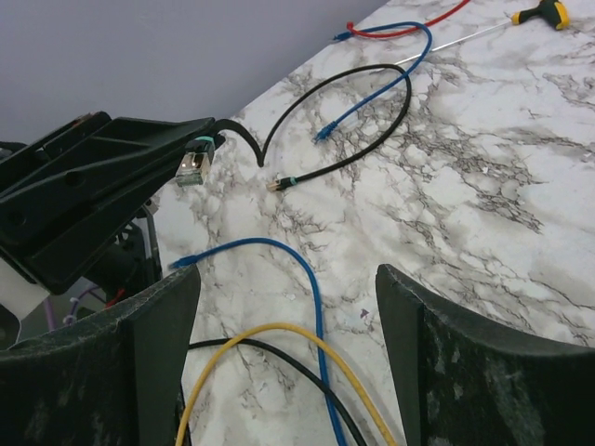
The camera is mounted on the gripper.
The Euclidean distance from the surface at (413, 120) to the surface at (44, 51) measures 59.6 cm.
Measured from the camera, the surface at (145, 296) is 10.7 cm away.
In this image, the depth of the surface at (413, 120) is roughly 47.3 cm.
In this photo, of the surface at (451, 368) and the surface at (365, 228), the one closer to the camera is the surface at (451, 368).
In this photo, of the surface at (44, 51) and the surface at (98, 346), the more distant one is the surface at (44, 51).
The surface at (306, 138) is at a depth of 55.8 cm.
The estimated distance from the surface at (451, 368) to the surface at (365, 228) is 33.6 cm.
